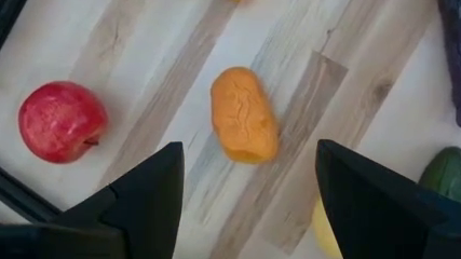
(1) Check the distance from my fingertips to the orange fruit at <243, 114>.
(1) 204 mm (2) 390 mm
Solution: (1) 204 mm
